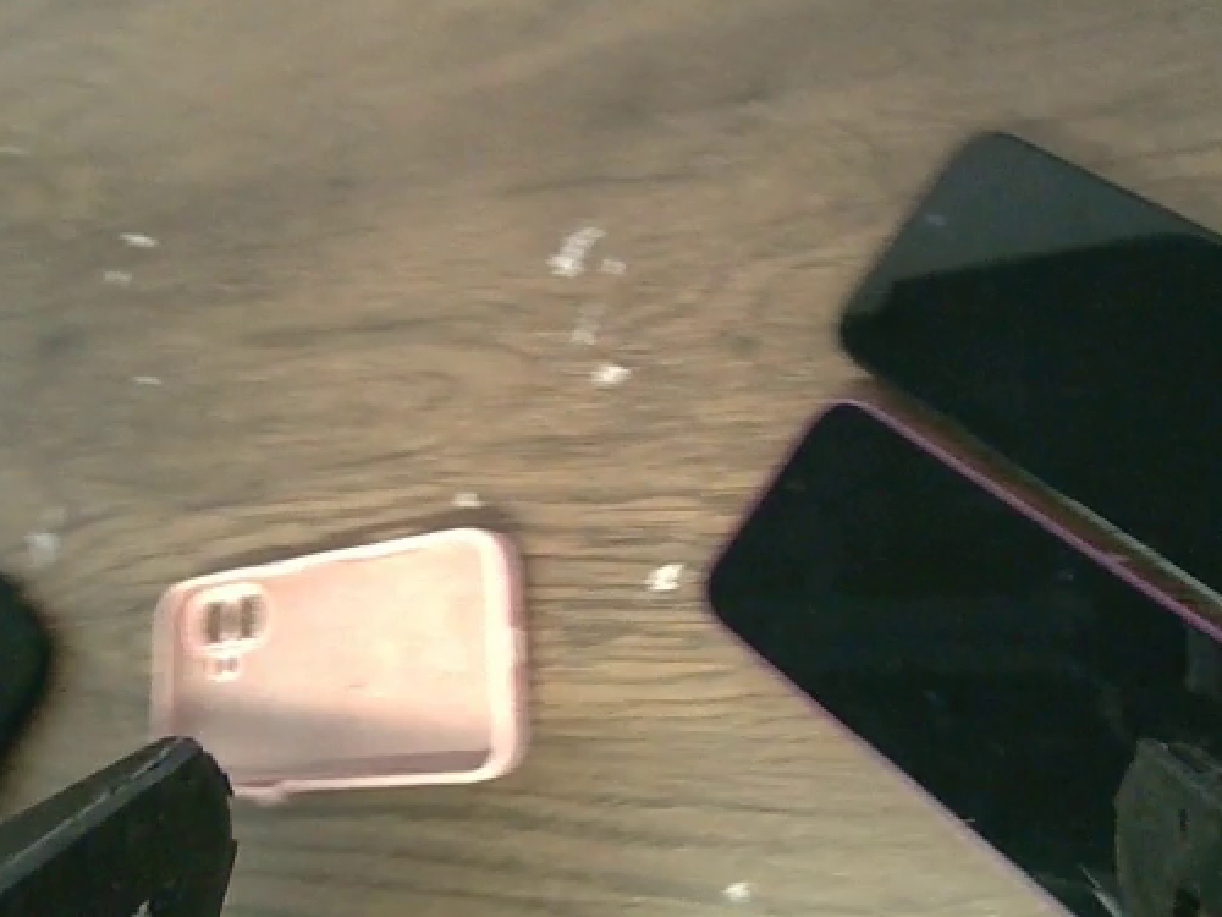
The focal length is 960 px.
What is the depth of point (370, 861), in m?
0.30
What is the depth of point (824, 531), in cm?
24.9
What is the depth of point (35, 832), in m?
0.07
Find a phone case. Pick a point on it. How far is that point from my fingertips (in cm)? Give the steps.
Where the fingertips would meet: pixel (673, 801), depth ≈ 9.5 cm
Phone case: pixel (360, 666), depth ≈ 31.4 cm
Ahead = object depth − fingertip depth = 31.4 − 9.5 = 21.9 cm
Right of the fingertips ≈ -10.0 cm
Down from the fingertips ≈ 3.5 cm
Distance = √(ahead² + right² + down²) = √(21.9² + (-10.0)² + 3.5²) = 24.3 cm
